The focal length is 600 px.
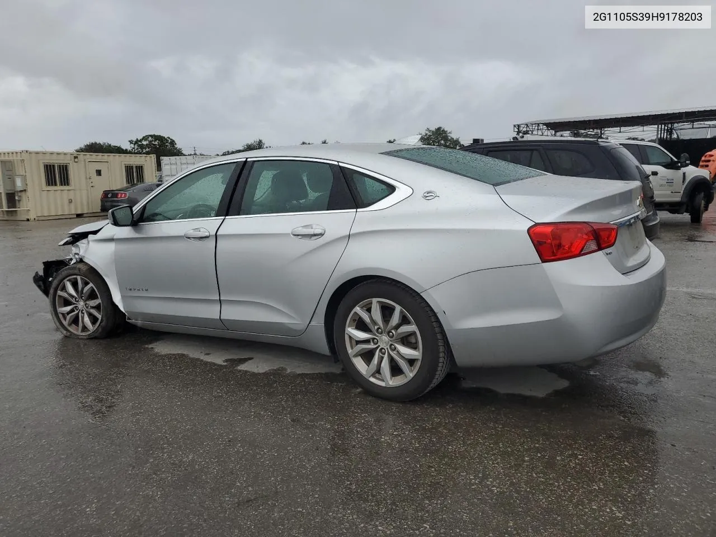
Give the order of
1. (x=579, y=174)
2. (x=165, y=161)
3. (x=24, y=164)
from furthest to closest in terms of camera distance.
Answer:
1. (x=165, y=161)
2. (x=24, y=164)
3. (x=579, y=174)

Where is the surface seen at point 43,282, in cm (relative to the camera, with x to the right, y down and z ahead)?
(-288, 13, 550)

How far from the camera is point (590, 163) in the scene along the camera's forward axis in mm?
7859

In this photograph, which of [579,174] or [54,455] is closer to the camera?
[54,455]

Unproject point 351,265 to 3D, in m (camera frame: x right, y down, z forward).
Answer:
(-0.04, -0.01, 3.53)

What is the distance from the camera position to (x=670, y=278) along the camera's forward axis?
23.0 ft

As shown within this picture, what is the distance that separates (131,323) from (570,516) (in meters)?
3.79

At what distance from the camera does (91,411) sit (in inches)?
143

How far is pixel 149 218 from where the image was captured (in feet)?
15.4

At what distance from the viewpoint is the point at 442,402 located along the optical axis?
3.62 m

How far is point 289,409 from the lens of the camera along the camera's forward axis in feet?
11.8

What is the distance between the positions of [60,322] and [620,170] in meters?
6.59

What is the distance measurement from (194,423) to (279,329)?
0.85 meters

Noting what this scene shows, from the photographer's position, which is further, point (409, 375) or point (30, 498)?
point (409, 375)

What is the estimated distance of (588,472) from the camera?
279 centimetres

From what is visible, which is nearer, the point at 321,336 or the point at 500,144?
the point at 321,336

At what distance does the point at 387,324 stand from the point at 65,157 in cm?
2098

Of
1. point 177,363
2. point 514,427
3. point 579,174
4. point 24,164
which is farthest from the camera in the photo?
point 24,164

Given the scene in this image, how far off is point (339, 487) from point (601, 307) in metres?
1.58

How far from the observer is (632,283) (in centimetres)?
322

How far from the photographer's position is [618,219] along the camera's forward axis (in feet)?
11.0

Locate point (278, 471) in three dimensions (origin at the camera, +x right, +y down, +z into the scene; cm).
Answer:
(-38, 97, 287)

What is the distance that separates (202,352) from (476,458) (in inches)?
101
